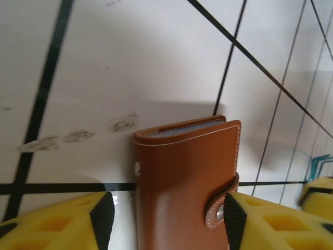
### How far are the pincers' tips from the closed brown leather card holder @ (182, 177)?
0.013 m

